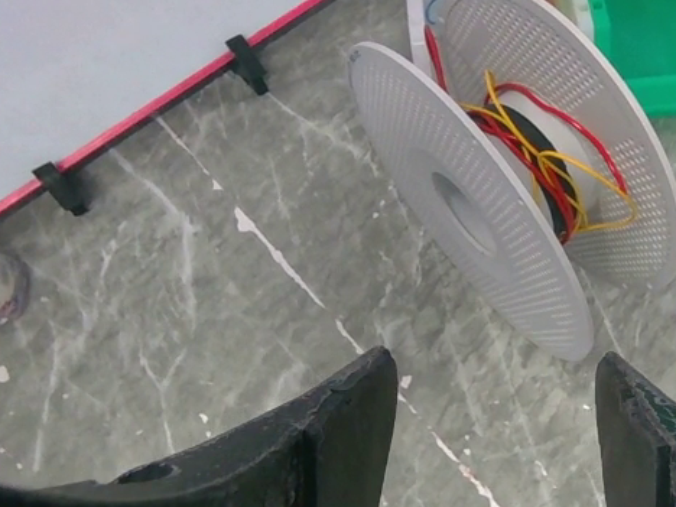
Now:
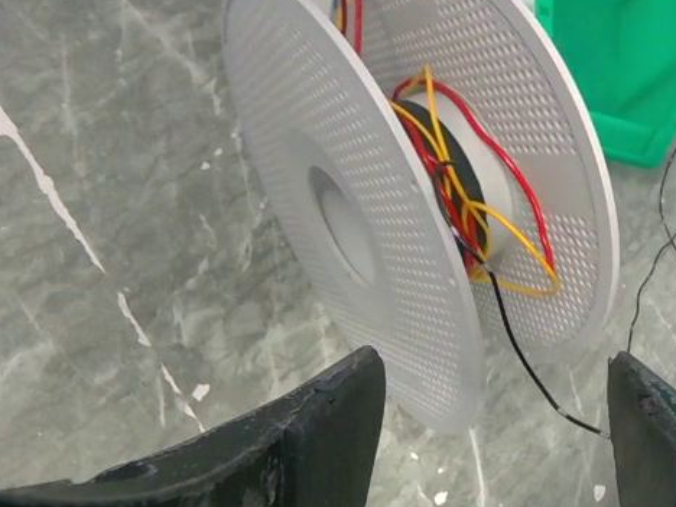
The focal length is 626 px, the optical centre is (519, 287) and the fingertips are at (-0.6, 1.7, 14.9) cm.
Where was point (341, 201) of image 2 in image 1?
[460, 195]
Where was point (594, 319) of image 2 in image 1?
[675, 233]
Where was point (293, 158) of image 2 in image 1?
[418, 171]
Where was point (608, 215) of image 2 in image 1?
[647, 131]
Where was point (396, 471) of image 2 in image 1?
[573, 422]
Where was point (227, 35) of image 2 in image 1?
[358, 104]
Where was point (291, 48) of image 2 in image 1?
[391, 90]
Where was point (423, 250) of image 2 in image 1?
[512, 207]
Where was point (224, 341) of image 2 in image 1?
[415, 340]
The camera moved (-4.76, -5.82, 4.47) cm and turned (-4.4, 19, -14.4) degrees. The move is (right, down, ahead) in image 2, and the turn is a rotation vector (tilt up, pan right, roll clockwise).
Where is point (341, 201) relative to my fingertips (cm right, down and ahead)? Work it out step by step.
In image 1: (460, 195)
Lens distortion: small
Corrected for the turn = (460, 195) rotated by (4.4, -19, 14.4) degrees = (270, 94)
Parallax in y = 94 - 201 = -107 px
Pixels from centre = 94 - 287 = -193 px
Depth = (focal length * move down - pixels from centre * move ahead) / parallax = (626 * (-5.82) - (-193) * 4.47) / (-107) = (-3643.32 - (-862.71)) / (-107) = -2780.61 / (-107) = 26.0 cm
Right of the camera = (x - centre x) * depth / focal length = (341 - 519) * 26.0 / 626 = -7.4 cm
Down from the camera = (y - centre y) * depth / focal length = (201 - 287) * 26.0 / 626 = -3.6 cm
Offset = (right, down, depth) - fingertips = (-7.4, -3.6, 26.0) - (-0.6, 1.7, 14.9) = (-6.8, -5.3, 11.1) cm
Between the fingers? no
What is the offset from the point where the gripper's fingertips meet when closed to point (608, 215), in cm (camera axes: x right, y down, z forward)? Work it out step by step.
In image 1: (647, 131)
Lens distortion: small
Corrected for the turn = (647, 131) rotated by (4.4, -19, 14.4) degrees = (481, 94)
Parallax in x = 481 - 608 = -127 px
Pixels from centre = 481 - 519 = -38 px
Depth = (focal length * move right - pixels from centre * move ahead) / parallax = (626 * (-4.76) - (-38) * 4.47) / (-127) = (-2979.76 - (-169.86)) / (-127) = -2809.9 / (-127) = 22.1 cm
Right of the camera = (x - centre x) * depth / focal length = (608 - 519) * 22.1 / 626 = 3.1 cm
Down from the camera = (y - centre y) * depth / focal length = (215 - 287) * 22.1 / 626 = -2.5 cm
Offset = (right, down, depth) - fingertips = (3.1, -2.5, 22.1) - (-0.6, 1.7, 14.9) = (3.7, -4.2, 7.2) cm
Between the fingers? no
